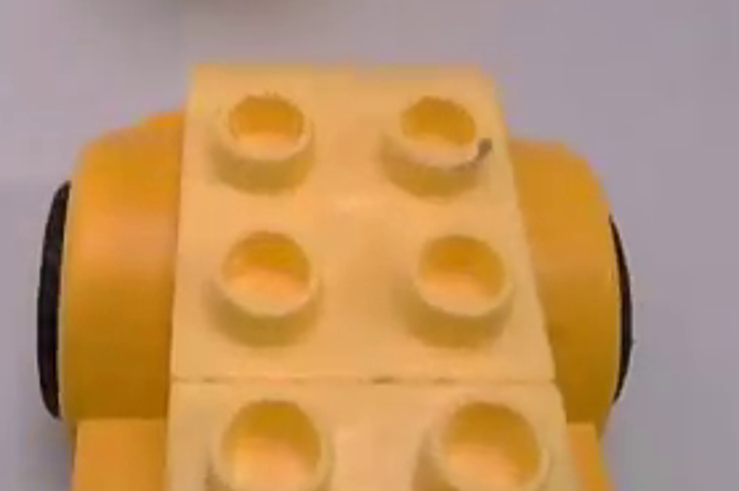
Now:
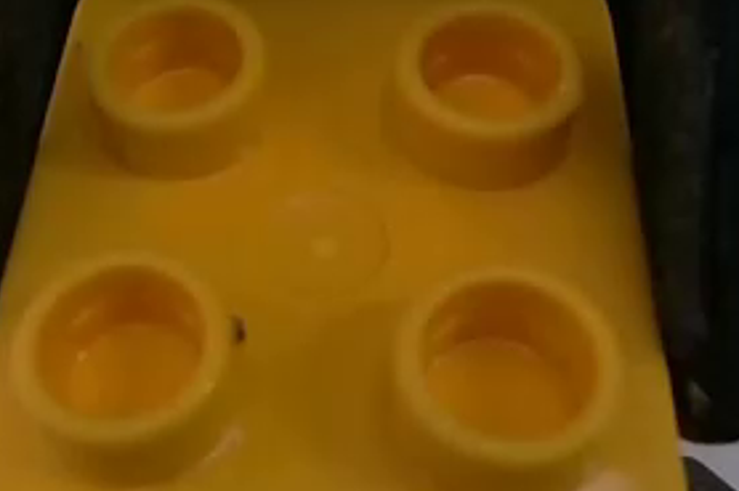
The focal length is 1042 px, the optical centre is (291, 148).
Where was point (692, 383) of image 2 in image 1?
moved
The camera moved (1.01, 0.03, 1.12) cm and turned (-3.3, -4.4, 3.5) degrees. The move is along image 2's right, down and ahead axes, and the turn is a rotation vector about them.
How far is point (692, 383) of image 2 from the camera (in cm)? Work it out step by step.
Same point in image 1: it moved, so can't triangulate
Depth by eye: about 6.0 cm
